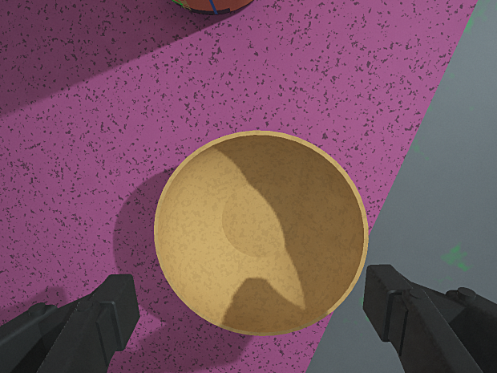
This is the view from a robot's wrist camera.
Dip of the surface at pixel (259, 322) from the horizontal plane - 79 deg
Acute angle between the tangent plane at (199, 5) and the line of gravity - 0 deg
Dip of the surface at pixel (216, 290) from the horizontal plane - 54 deg
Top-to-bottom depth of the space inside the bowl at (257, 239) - 32 millimetres
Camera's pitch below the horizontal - 80 deg
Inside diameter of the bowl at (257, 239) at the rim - 96 millimetres
